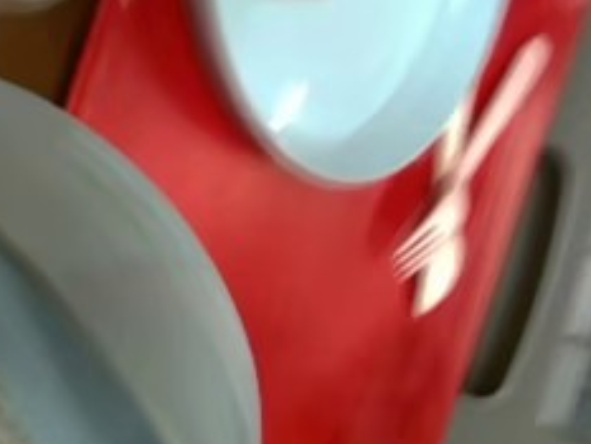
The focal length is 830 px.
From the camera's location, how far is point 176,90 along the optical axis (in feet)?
0.85

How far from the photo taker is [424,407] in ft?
1.47

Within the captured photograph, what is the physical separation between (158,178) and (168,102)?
0.96 inches

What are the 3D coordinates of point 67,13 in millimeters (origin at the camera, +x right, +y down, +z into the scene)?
(-63, -57, 224)

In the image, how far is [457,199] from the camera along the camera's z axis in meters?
0.39

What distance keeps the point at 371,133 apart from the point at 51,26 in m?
0.15

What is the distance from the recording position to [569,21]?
0.45 meters

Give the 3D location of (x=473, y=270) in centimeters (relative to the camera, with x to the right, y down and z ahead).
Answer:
(9.5, 2.6, 44.9)

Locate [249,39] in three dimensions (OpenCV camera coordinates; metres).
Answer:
(-0.016, -0.061, 0.277)

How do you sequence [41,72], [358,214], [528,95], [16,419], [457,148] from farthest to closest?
1. [528,95]
2. [457,148]
3. [358,214]
4. [41,72]
5. [16,419]

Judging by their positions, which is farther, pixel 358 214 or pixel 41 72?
pixel 358 214

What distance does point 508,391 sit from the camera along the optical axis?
1.530 feet

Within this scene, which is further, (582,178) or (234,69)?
(582,178)

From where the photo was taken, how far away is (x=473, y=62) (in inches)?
14.27

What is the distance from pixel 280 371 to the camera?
34.3cm

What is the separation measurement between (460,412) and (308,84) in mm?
253

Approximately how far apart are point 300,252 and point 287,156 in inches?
2.28

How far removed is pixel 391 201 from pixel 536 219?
14.6 cm

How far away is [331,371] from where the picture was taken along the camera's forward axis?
1.224 ft

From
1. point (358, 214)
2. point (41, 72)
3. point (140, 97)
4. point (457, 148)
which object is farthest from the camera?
point (457, 148)

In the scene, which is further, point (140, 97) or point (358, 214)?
point (358, 214)

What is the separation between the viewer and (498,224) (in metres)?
0.45

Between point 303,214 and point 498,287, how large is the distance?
0.20m
